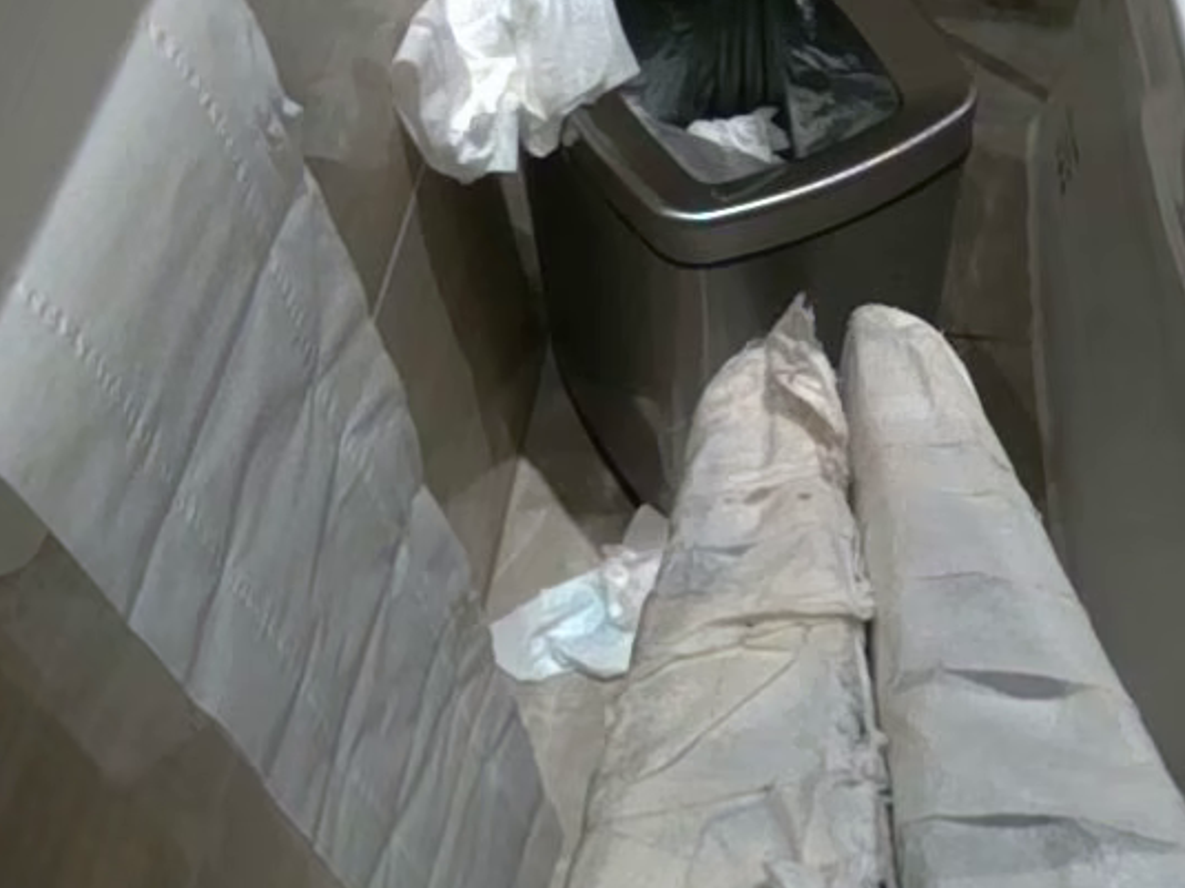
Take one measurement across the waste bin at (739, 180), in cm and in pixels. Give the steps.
Physical size ~ 23.2 cm
Edge pixels: (529, 214), (969, 143)
Size in pixels = sqrt((969 - 529)**2 + (214 - 143)**2) = 446 px
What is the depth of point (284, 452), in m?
0.296
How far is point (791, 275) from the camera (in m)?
0.696
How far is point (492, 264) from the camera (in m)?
0.831
